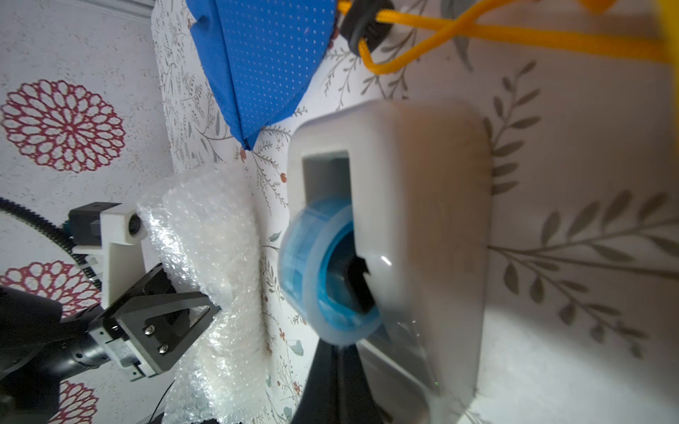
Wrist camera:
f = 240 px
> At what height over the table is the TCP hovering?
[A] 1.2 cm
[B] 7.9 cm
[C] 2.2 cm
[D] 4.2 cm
D
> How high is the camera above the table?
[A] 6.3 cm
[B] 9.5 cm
B
